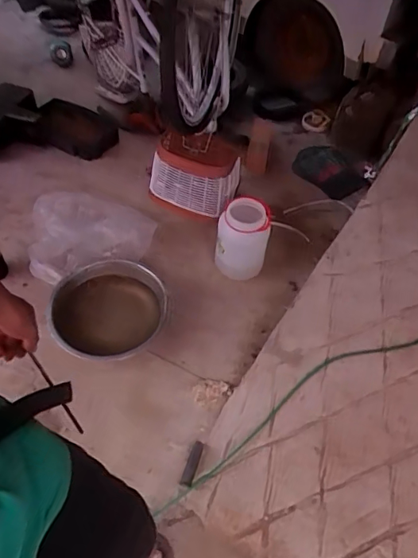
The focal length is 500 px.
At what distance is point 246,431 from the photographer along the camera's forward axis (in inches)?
57.17

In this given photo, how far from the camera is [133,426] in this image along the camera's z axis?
1.453 meters

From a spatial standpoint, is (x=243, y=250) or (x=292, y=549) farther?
(x=243, y=250)

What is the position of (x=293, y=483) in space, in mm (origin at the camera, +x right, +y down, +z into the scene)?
(232, 560, 1371)

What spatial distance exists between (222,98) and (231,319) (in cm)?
77.1

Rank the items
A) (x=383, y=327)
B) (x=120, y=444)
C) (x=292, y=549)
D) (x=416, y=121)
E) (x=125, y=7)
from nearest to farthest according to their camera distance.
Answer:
1. (x=292, y=549)
2. (x=120, y=444)
3. (x=383, y=327)
4. (x=125, y=7)
5. (x=416, y=121)

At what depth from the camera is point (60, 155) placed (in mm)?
2233

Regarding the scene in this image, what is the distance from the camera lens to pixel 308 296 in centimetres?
163.2

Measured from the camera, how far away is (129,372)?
5.006 feet

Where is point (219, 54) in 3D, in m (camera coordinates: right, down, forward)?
(0.035, -0.739, 1.613)

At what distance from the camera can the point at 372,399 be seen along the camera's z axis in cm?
145.9

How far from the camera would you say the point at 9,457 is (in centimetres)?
53.2

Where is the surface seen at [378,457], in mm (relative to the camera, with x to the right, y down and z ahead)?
(473, 495, 1385)

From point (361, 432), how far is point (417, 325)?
395mm

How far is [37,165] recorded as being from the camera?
221.3 cm

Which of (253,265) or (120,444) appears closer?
(120,444)

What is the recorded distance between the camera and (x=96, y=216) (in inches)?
75.30

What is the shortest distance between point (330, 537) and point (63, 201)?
140.8cm

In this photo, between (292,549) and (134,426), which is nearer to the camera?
(292,549)

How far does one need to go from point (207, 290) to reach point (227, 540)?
795mm

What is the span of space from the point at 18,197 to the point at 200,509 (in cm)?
142.9

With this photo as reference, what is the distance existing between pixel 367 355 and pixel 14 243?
4.499ft

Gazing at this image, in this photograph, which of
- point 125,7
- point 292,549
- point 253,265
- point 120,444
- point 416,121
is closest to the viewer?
point 292,549
